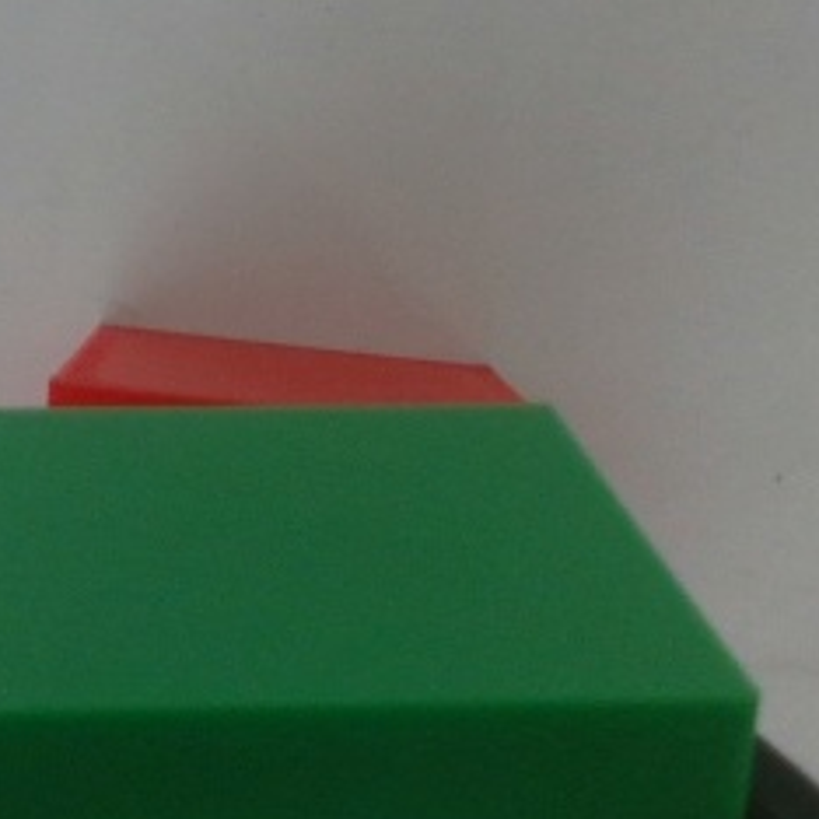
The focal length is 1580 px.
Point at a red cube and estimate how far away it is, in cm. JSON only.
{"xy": [274, 369], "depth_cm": 19.6}
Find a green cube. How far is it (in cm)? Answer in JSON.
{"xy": [306, 712], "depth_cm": 9.6}
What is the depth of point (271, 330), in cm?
20.0
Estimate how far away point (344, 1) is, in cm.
19.3
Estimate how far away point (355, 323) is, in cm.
20.0
